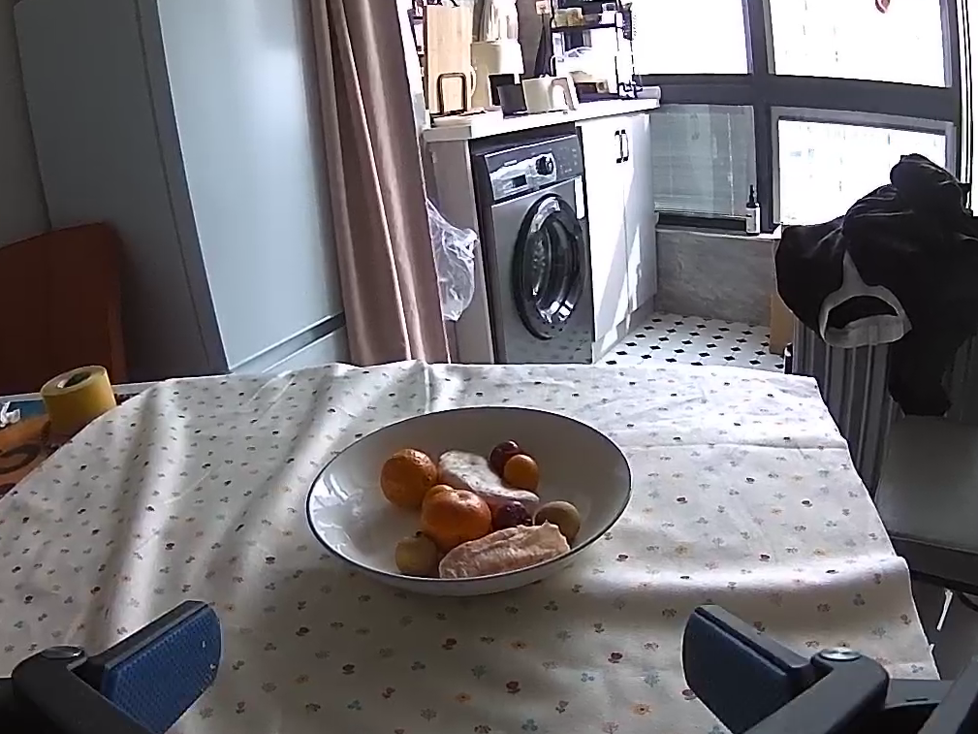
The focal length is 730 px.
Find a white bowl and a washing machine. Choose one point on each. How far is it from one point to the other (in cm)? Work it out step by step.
White bowl: at (585, 471), depth ≈ 48.5 cm
Washing machine: at (532, 182), depth ≈ 198.9 cm
Offset in the image plane ≈ 76.6 cm
Depth offset = 198.9 − 48.5 = 150.4 cm
Straight-line distance = √(offset in the image plane² + depth offset²) = √(76.6² + 150.4²) = 168.8 cm
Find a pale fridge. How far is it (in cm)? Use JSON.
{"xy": [166, 55], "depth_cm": 101.7}
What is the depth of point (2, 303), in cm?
125.3
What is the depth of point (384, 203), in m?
1.437
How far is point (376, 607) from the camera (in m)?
0.418
